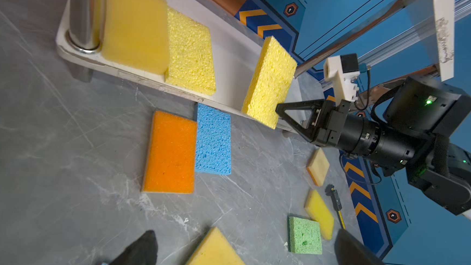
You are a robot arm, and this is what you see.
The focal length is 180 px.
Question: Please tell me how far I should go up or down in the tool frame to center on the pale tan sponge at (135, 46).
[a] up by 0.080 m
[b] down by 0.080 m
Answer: a

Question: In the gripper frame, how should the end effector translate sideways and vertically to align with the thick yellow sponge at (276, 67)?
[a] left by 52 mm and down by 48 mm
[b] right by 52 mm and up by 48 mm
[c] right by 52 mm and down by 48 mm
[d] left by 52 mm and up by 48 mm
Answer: b

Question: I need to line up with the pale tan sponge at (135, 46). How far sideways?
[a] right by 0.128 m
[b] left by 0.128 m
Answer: b

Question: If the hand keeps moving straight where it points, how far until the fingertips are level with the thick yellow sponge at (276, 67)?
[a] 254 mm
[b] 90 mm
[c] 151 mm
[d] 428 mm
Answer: a

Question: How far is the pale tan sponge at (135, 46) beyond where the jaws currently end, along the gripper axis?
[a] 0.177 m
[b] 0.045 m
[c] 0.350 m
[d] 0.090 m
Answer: a

